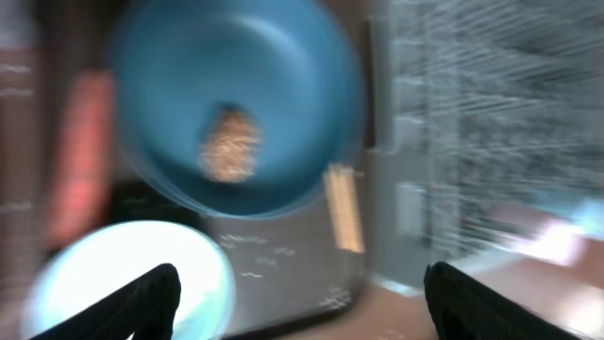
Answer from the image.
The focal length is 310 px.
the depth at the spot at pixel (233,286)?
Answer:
Its depth is about 29.0 cm.
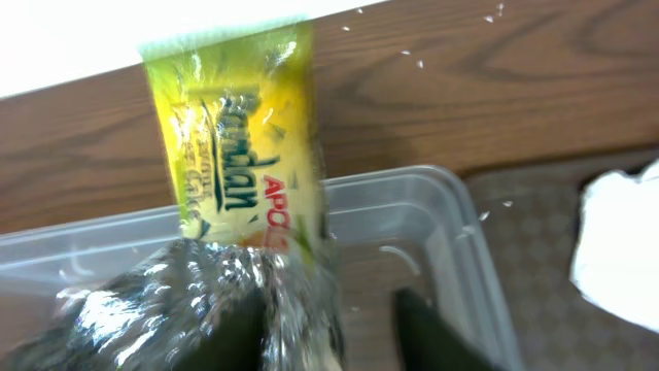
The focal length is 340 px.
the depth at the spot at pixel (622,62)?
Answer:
Its depth is about 27.1 cm.
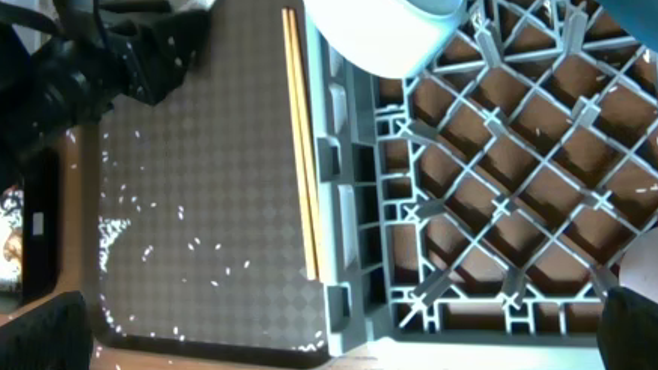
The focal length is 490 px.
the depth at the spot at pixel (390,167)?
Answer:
Its depth is about 39.1 cm.
